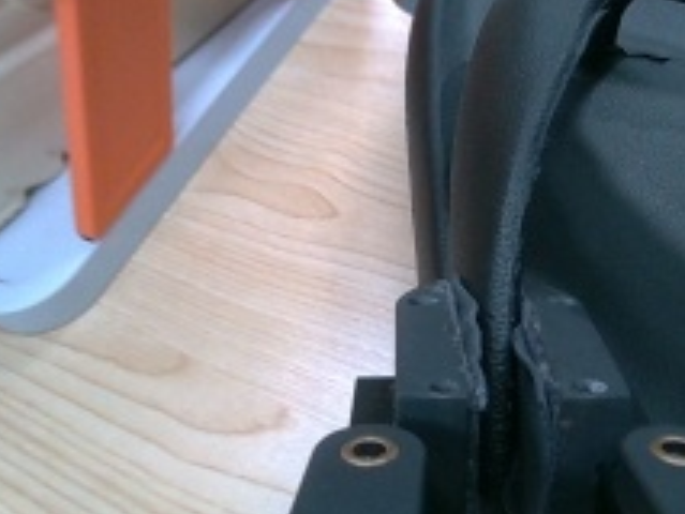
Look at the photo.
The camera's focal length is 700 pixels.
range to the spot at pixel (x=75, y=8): 177 mm
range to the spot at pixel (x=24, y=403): 199 mm
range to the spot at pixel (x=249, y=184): 220 mm
